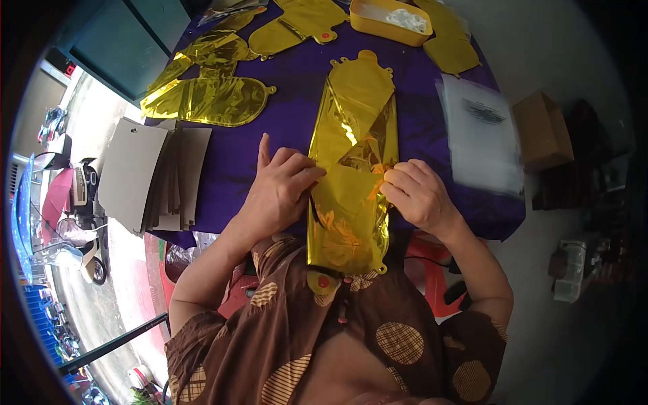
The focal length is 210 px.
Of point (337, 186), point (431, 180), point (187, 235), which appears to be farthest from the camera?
point (187, 235)

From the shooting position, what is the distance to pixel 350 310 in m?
0.217

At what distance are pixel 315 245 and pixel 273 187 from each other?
0.088m

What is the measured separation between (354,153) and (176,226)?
323mm

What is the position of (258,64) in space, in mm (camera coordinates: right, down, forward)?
(-140, -278, 338)

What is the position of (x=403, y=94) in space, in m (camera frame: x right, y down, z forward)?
(0.143, -0.202, 0.335)

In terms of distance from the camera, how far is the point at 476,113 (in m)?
0.330

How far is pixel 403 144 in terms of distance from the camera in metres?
0.327

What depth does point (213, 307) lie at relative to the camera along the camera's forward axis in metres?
0.291

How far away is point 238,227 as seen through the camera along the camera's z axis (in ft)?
0.849

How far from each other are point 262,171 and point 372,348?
254mm

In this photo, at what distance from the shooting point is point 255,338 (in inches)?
6.75

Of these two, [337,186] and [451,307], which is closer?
[337,186]

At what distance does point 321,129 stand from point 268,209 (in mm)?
161

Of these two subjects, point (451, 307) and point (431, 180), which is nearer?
point (431, 180)

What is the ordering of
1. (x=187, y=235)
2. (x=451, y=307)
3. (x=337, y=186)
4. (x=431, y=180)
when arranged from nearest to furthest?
(x=431, y=180) → (x=337, y=186) → (x=187, y=235) → (x=451, y=307)

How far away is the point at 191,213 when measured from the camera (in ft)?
0.984

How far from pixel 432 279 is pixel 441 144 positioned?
1.887 feet

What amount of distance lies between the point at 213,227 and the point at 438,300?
30.48 inches

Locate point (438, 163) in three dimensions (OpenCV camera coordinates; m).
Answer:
(0.197, -0.067, 0.325)

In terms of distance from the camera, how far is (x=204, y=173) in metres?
0.313

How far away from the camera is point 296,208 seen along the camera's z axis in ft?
0.890

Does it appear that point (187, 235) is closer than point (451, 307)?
Yes
